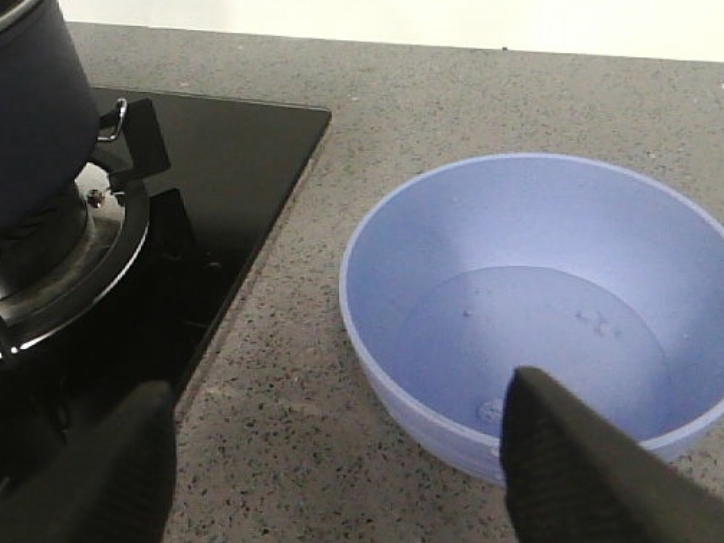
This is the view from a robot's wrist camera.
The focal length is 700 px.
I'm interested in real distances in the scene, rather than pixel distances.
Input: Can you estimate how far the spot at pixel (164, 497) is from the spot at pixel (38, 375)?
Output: Approximately 255 millimetres.
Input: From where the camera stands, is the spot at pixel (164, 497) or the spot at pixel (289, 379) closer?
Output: The spot at pixel (164, 497), by the look of it.
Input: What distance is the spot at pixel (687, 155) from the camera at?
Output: The depth is 416 millimetres.
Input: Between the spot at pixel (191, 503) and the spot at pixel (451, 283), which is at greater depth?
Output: That would be the spot at pixel (451, 283).
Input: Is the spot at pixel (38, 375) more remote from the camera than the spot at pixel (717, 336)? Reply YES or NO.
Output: YES
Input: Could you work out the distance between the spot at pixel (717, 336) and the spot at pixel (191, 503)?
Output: Just about 210 millimetres.
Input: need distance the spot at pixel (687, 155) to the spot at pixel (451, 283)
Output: approx 183 millimetres
